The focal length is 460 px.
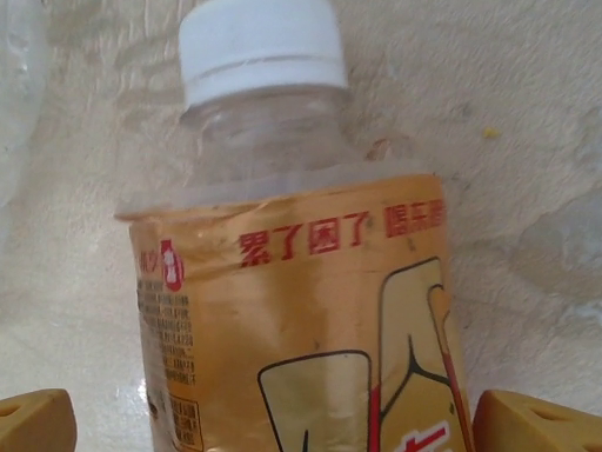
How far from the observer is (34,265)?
0.140 meters

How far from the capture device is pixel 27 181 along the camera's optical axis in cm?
13.2

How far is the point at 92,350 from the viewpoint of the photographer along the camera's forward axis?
0.468ft

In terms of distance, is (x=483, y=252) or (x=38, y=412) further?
(x=483, y=252)

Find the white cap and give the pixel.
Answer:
(265, 50)

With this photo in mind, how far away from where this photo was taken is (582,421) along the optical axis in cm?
7.8

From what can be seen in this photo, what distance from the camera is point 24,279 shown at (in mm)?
142

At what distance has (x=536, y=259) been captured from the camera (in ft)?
0.344

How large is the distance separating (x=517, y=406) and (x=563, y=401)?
0.038 metres

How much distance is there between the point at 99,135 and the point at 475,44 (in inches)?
3.71

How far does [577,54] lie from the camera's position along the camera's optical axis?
0.307 feet

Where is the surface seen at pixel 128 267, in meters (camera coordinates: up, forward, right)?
(-0.012, 0.131, -0.050)

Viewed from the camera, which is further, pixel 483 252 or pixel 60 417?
pixel 483 252

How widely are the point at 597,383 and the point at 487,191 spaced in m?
0.051

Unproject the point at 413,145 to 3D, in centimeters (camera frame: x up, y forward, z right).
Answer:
(1.8, 10.5, 2.5)

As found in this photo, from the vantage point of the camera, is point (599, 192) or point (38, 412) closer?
point (38, 412)

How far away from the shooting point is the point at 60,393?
0.083 meters

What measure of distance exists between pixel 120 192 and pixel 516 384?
0.371 ft
